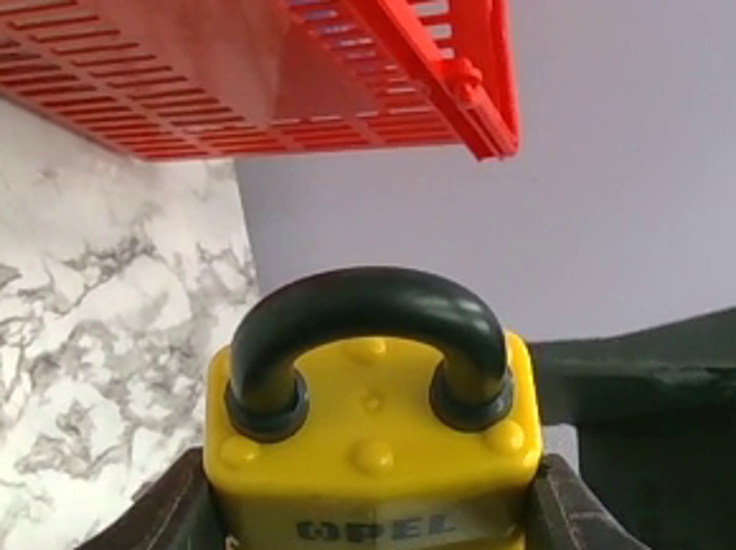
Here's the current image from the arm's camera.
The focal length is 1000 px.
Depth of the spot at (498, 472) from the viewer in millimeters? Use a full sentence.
Seen from the camera, the spot at (498, 472) lies at a depth of 125 millimetres.
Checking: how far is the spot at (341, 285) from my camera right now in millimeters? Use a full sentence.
The spot at (341, 285) is at a depth of 108 millimetres.
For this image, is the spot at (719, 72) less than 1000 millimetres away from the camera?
Yep
